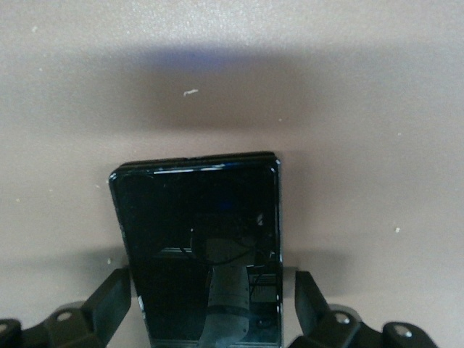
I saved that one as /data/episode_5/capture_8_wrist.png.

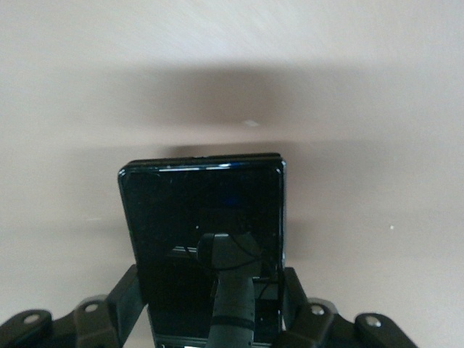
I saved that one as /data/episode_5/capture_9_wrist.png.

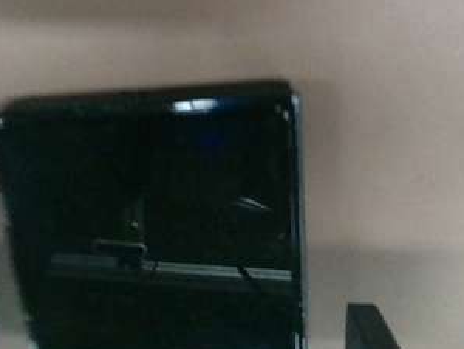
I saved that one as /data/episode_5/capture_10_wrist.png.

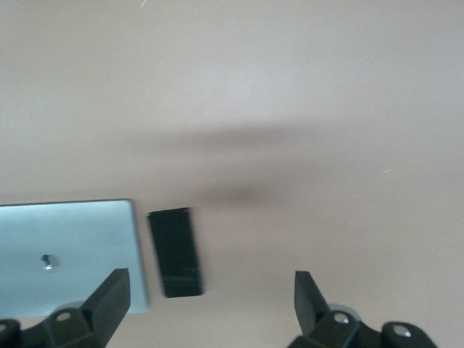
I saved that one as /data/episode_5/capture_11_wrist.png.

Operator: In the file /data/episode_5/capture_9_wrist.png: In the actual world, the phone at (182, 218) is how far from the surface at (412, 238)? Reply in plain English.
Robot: About 15.6 cm, straight-line.
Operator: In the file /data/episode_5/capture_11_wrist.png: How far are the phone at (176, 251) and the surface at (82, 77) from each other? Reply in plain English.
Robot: 31.1 cm
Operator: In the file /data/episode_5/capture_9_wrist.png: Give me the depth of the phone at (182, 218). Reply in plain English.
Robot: Estimated at 12.4 cm.
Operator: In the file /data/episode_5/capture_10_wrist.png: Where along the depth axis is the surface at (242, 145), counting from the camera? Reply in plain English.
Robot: 13.0 cm, roughly.
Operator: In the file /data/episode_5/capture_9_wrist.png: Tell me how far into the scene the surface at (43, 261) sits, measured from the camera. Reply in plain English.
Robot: Roughly 19.2 cm from the viewpoint.
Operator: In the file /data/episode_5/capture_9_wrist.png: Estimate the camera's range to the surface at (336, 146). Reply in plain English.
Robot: That's 16.2 cm.
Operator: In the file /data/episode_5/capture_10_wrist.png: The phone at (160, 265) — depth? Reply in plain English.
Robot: Around 14.4 cm.
